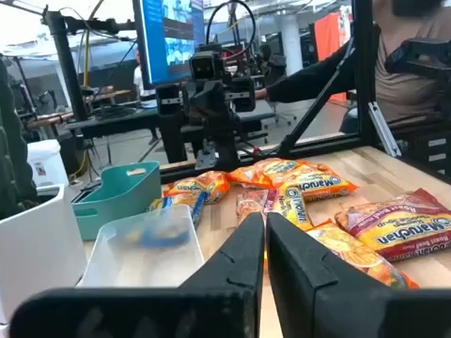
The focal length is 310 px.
The z-distance from the camera to the white pot seen at (5, 259) is 307 mm.
To touch the packet seen at (406, 226), the robot must shift its gripper 195 mm to the right, 132 mm down and 226 mm forward.
The Euclidean distance from the gripper fingertips to the teal bin seen at (119, 200) is 443 mm.
From the hand camera's perspective, the white pot seen at (5, 259) is offset from the gripper centerline by 134 mm down.
Measured sideways from the fingers, the position of the white pot seen at (5, 259) is 247 mm to the left.
